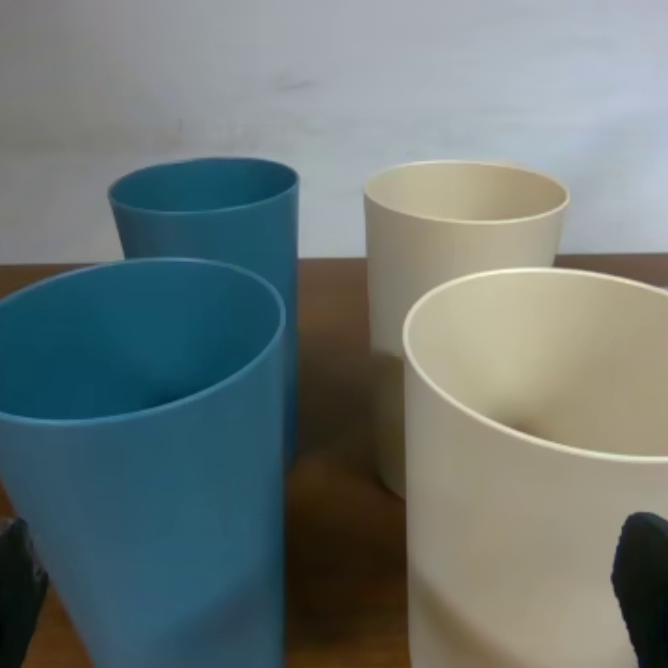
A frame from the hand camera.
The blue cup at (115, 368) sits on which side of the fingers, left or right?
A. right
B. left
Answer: B.
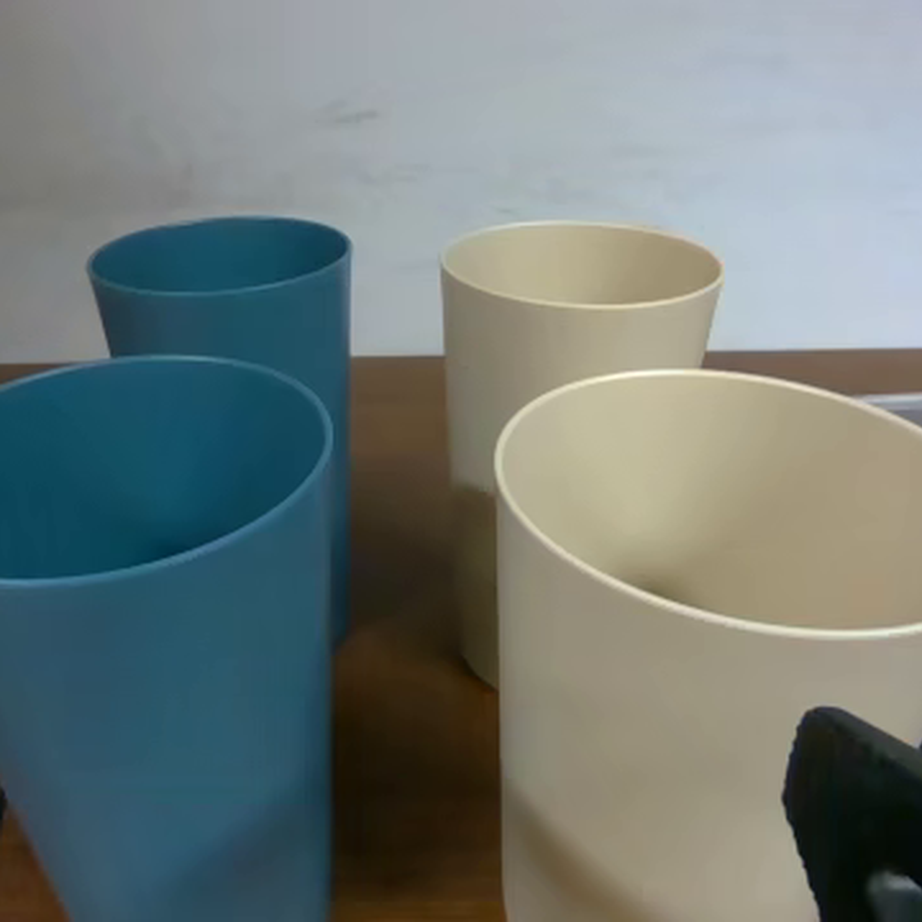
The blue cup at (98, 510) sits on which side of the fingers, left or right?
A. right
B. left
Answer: B.
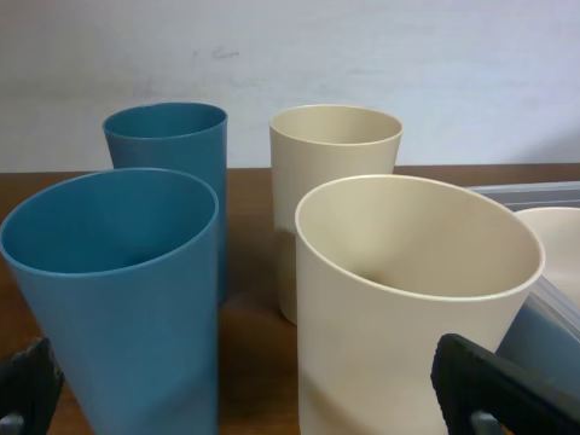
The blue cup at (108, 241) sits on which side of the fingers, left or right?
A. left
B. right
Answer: A.
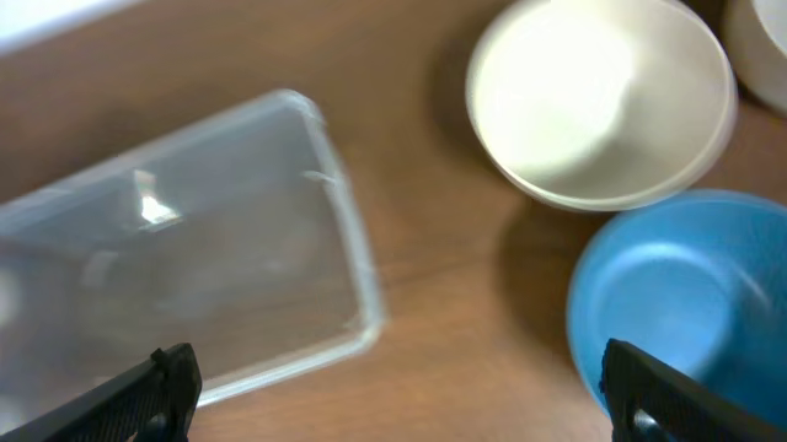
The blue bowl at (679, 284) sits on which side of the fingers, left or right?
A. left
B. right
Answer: B.
